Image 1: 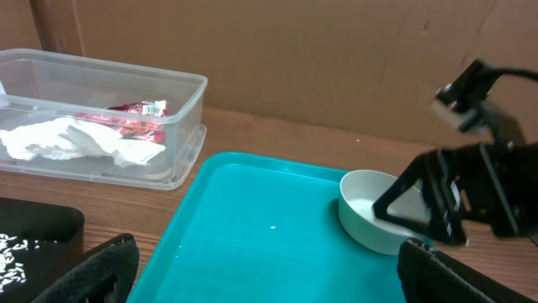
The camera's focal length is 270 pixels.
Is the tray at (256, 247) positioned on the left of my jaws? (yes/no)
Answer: yes
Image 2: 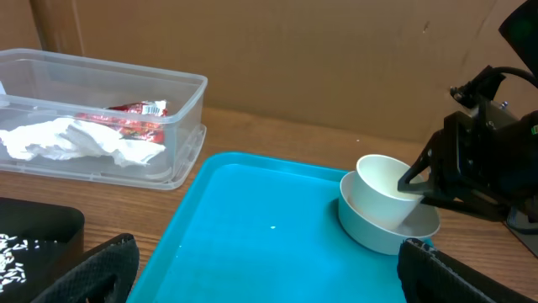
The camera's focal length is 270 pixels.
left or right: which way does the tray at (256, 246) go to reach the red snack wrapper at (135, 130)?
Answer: left
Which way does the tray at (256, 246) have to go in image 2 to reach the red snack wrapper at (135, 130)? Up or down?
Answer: up
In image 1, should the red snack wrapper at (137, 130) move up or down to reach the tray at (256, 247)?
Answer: down
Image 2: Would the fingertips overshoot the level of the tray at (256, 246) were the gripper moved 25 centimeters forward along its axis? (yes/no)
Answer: yes
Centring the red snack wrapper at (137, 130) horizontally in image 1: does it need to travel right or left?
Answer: right
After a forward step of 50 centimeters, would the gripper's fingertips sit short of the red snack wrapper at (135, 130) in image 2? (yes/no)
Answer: no
